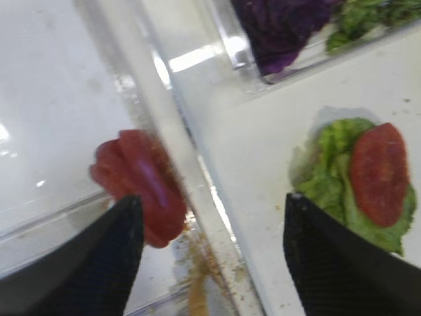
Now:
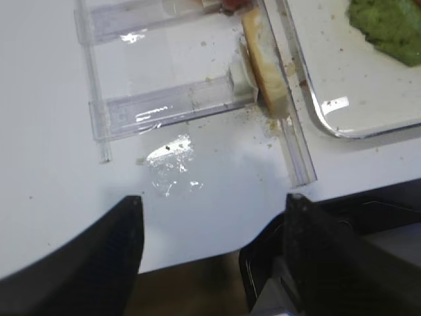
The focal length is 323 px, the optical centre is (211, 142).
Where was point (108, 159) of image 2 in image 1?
out of view
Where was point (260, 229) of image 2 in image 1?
out of view
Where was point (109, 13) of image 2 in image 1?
out of view
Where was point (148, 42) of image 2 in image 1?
hidden
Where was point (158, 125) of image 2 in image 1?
out of view
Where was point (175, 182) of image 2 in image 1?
out of view
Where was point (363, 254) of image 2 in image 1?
on the gripper
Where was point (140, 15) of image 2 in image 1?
[39, 243]
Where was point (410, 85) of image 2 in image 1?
hidden
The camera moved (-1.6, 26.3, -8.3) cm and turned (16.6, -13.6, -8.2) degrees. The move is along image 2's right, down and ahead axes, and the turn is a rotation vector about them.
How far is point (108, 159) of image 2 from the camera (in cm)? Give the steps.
Same point in image 1: out of view, so can't triangulate
Depth by eye ≈ 30.1 cm
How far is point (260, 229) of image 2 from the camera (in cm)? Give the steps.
Same point in image 1: out of view, so can't triangulate
Depth by eye ≈ 28.0 cm
